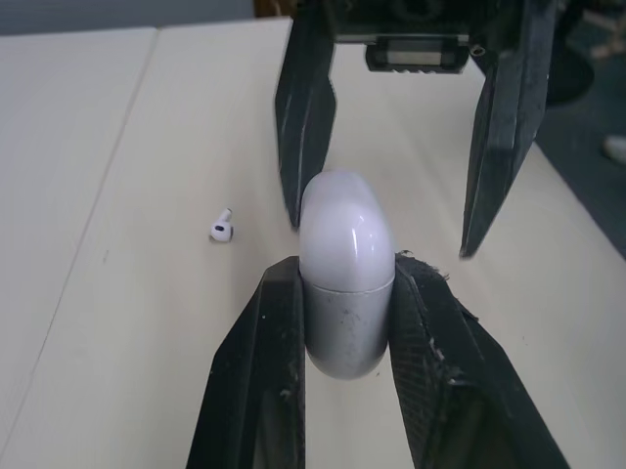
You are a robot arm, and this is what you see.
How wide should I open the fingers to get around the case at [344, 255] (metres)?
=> 0.019m or so.
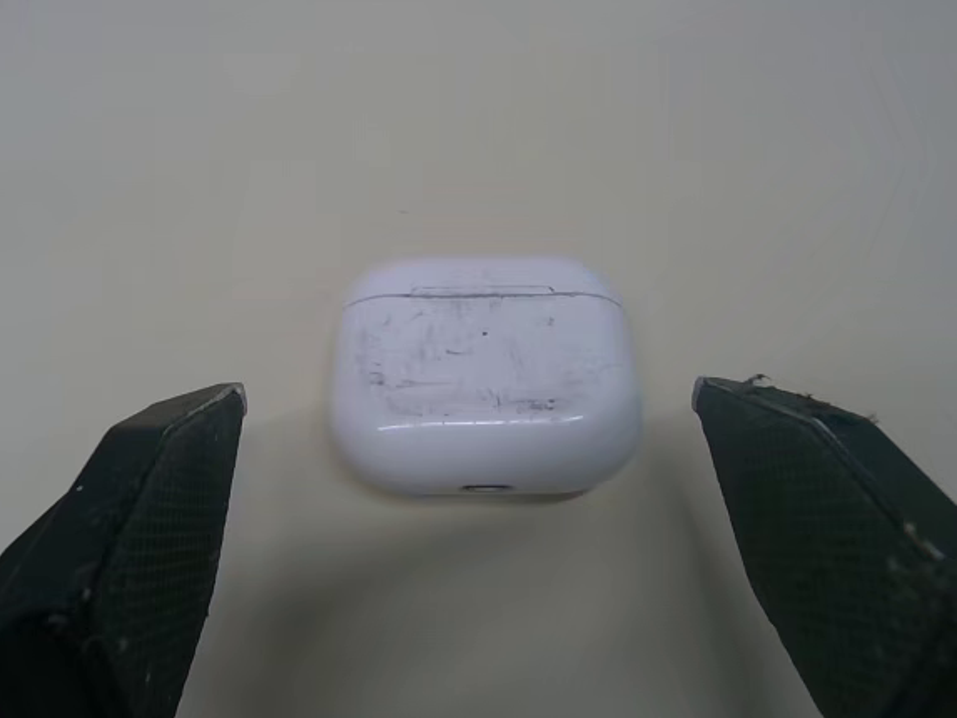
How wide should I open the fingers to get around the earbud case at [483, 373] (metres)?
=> 0.048m or so.
